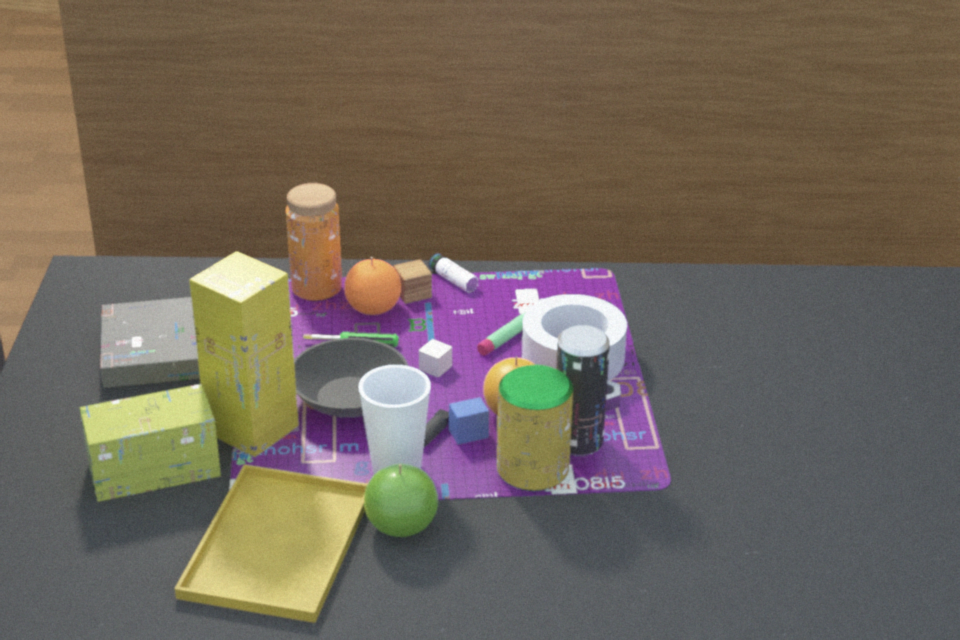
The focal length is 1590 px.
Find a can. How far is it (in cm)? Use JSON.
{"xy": [534, 427], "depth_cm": 155.6}
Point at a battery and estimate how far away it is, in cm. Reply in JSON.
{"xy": [453, 272], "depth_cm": 191.7}
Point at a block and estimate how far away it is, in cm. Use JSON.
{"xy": [435, 358], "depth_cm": 175.6}
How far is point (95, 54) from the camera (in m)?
2.068
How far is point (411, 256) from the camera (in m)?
2.233
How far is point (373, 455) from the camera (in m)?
1.602
